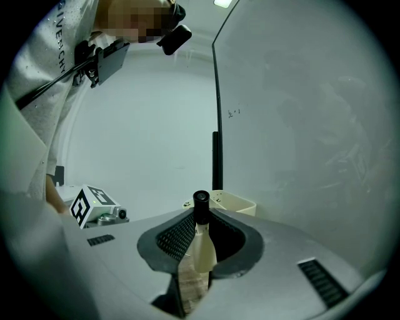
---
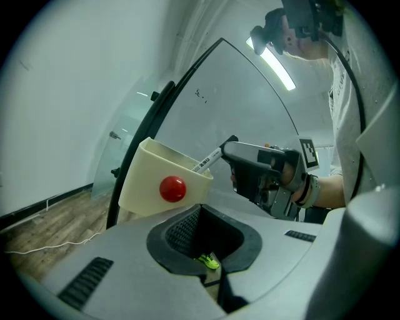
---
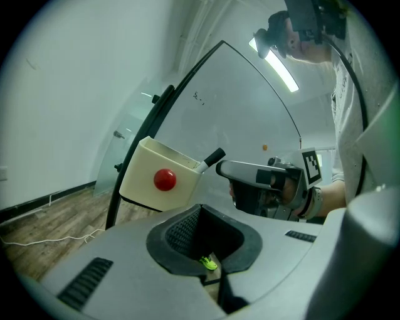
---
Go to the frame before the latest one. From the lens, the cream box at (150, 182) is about 0.11 m away.
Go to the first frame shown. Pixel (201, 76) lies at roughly 1.38 m from the camera.
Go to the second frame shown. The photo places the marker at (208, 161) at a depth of 0.16 m.
